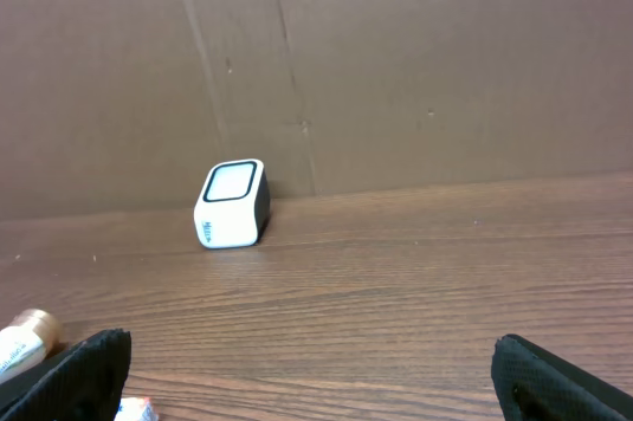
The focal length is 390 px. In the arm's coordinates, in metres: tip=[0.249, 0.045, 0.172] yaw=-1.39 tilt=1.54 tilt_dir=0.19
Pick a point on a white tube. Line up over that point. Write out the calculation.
White tube: at (19, 348)
Spot straight below the gripper: below the image
Offset right in the image: about -0.305 m
Offset up in the image: about 0.187 m
Image right, in the arm's axes = (cos(yaw), sin(yaw)) = (cos(-1.39), sin(-1.39)) = (0.180, -0.984)
Image up, in the arm's axes = (-sin(yaw), cos(yaw)) = (0.984, 0.180)
Move = offset right * image right + offset up * image up = -0.305 * (0.180, -0.984) + 0.187 * (0.984, 0.180) = (0.129, 0.334) m
Goal = tip + move = (0.249, 0.045) + (0.129, 0.334) = (0.378, 0.379) m
Length of the move = sqrt(0.129^2 + 0.334^2) = 0.358 m
Lined up before moving (within 0.02 m)? 0.358 >= 0.02, so no
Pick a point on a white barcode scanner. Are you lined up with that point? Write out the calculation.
White barcode scanner: at (232, 211)
Spot straight below the gripper: below the image
Offset right in the image: about -0.137 m
Offset up in the image: about 0.393 m
Image right, in the arm's axes = (cos(yaw), sin(yaw)) = (cos(-1.39), sin(-1.39)) = (0.180, -0.984)
Image up, in the arm's axes = (-sin(yaw), cos(yaw)) = (0.984, 0.180)
Move = offset right * image right + offset up * image up = -0.137 * (0.180, -0.984) + 0.393 * (0.984, 0.180) = (0.362, 0.206) m
Goal = tip + move = (0.249, 0.045) + (0.362, 0.206) = (0.611, 0.251) m
Length of the move = sqrt(0.362^2 + 0.206^2) = 0.417 m
Lined up (within 0.02 m)? 0.417 >= 0.02, so no
